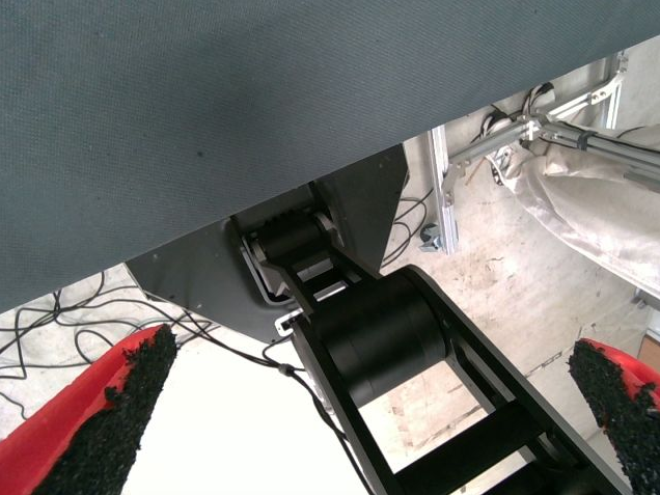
depth reading for pixel [468, 226] ... 1.534 m.
depth to pixel [383, 234] ... 0.952 m.
nearer the camera, pixel [113, 199] or pixel [640, 469] ... Pixel [640, 469].
